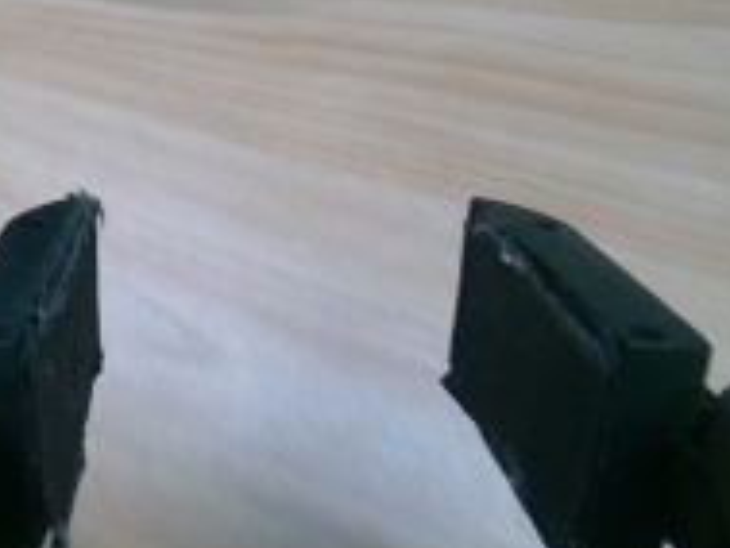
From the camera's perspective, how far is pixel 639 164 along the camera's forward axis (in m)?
0.183

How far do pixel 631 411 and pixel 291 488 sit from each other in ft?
0.231

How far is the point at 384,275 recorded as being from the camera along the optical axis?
160 mm

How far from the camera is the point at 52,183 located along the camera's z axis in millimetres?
166

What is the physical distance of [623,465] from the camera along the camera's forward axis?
8.0 cm

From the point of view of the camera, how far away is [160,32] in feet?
0.638

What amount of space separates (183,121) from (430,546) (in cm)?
10.0

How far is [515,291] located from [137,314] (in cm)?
8.1

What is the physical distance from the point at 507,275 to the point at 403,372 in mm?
59

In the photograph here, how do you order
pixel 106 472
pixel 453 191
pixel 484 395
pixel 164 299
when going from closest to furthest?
1. pixel 484 395
2. pixel 106 472
3. pixel 164 299
4. pixel 453 191

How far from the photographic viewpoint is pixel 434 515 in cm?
13.6

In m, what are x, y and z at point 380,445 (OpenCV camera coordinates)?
(0.002, 0.028, 0.141)

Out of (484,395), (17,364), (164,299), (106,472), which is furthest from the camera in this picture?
(164,299)

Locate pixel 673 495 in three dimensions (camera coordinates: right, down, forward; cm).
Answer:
(2.6, 1.9, 8.0)

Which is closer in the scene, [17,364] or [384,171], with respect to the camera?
[17,364]

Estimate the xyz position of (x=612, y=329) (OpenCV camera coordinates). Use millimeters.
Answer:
(21, 5, 78)

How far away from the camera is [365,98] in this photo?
0.187m

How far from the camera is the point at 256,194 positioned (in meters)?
0.169

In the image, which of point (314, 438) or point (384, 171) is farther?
point (384, 171)

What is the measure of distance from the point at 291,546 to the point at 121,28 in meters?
0.129

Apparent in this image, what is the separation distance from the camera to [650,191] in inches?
7.03

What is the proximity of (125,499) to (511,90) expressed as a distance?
12.1 centimetres

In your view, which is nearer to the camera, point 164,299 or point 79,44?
point 164,299
